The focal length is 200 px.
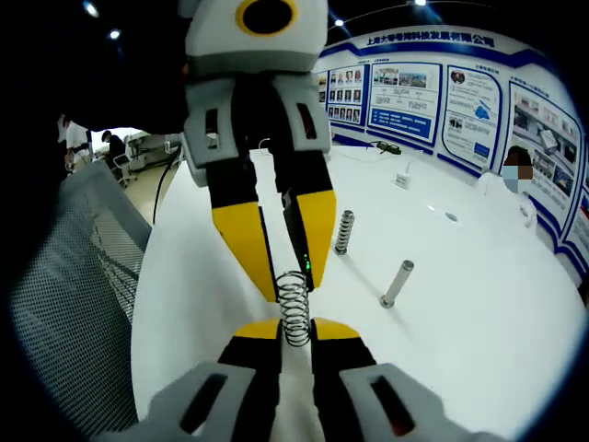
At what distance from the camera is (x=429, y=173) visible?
2.224ft

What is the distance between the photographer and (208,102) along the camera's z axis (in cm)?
8.0

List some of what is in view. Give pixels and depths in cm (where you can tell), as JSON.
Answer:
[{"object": "bare metal pin", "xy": [396, 283], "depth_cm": 16.0}, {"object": "small metal spring", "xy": [293, 312]}]

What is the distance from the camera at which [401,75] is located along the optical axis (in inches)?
63.83

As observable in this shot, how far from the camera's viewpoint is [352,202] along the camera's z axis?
0.373 meters

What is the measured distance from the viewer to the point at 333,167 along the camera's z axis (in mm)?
568

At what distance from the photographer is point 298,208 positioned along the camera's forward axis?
0.089 m

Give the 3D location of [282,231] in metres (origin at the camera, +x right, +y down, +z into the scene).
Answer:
(-0.023, 0.006, 0.278)

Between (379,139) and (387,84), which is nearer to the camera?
(387,84)

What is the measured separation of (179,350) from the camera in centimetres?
12.1

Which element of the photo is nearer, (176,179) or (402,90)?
(176,179)

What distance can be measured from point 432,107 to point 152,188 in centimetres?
389.6

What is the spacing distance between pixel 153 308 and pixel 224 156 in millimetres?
181

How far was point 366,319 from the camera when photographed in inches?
6.49

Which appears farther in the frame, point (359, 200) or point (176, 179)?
point (176, 179)

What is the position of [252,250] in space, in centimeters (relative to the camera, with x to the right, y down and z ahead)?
(-1.9, 0.9, 7.9)

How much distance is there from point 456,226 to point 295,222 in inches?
16.37

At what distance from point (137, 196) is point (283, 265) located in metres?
3.054
